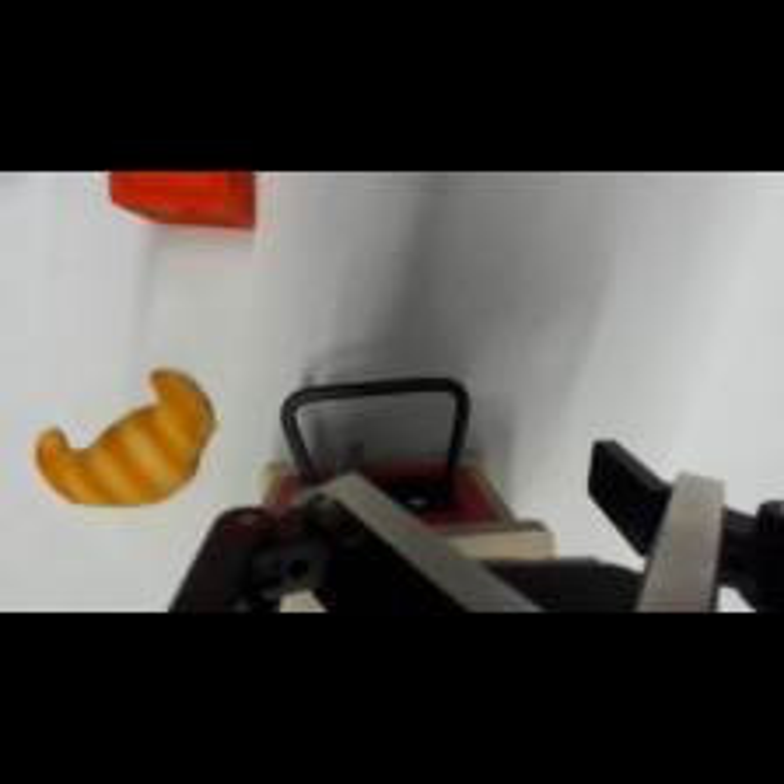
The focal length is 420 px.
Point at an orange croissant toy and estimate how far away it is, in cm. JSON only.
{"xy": [148, 456], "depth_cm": 25.5}
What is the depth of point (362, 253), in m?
0.26
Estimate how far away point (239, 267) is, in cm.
26.1
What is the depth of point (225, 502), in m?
0.29
